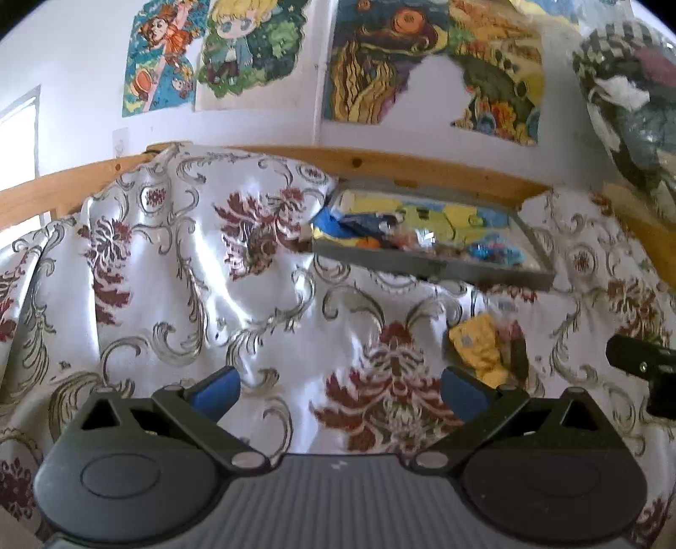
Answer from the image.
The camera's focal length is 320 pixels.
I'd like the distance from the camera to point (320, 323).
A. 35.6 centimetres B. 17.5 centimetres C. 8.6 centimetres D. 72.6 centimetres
A.
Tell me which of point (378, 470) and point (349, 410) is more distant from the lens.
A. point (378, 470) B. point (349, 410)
B.
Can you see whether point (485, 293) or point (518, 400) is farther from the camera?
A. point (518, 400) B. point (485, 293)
B.
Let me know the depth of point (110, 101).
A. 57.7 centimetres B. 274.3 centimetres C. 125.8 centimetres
A.
